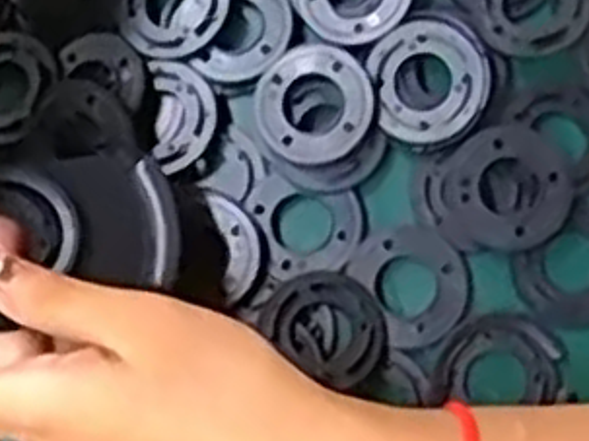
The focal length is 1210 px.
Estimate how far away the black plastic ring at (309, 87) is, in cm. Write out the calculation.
Endpoints: (313, 43), (313, 167)
True size ≈ 4.6 cm
Size in the image = 167 - 43 = 124 px
Distance = focal length * true size / size in the image = 1210 * 4.6 / 124 = 44.9 cm
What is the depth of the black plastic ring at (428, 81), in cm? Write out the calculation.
Endpoints: (428, 17), (428, 146)
True size ≈ 4.8 cm
Size in the image = 146 - 17 = 129 px
Distance = focal length * true size / size in the image = 1210 * 4.8 / 129 = 45.0 cm
